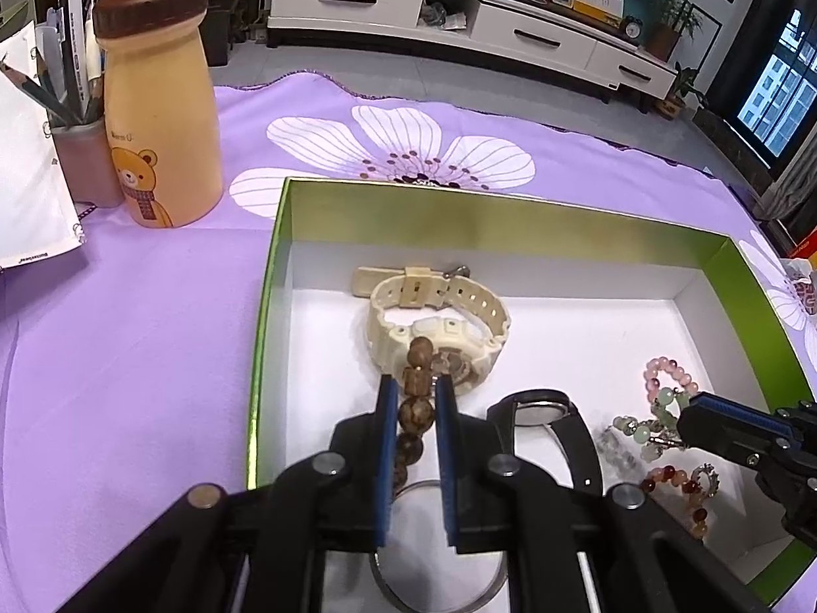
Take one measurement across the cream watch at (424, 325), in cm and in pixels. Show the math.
True span ≈ 5.9 cm
Edge pixels: (369, 311), (503, 345)
Span in pixels = √((503 - 369)² + (345 - 311)²) = 138 px
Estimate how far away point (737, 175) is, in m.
1.895
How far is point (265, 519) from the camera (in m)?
0.061
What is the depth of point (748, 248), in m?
0.372
